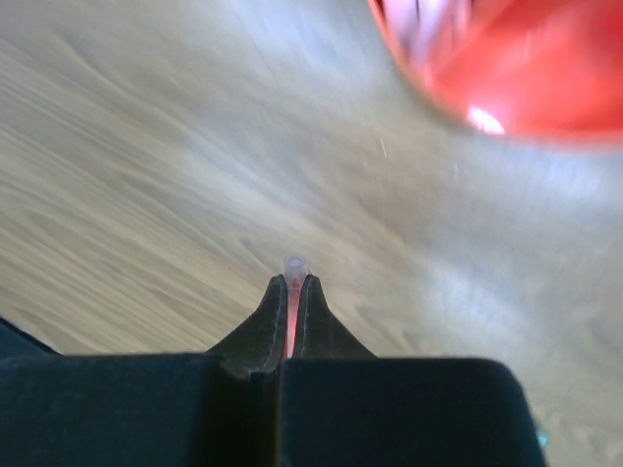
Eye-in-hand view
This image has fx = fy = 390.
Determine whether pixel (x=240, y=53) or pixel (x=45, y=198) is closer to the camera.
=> pixel (x=240, y=53)
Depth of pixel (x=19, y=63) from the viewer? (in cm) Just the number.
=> 26
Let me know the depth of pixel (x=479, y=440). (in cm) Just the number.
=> 3
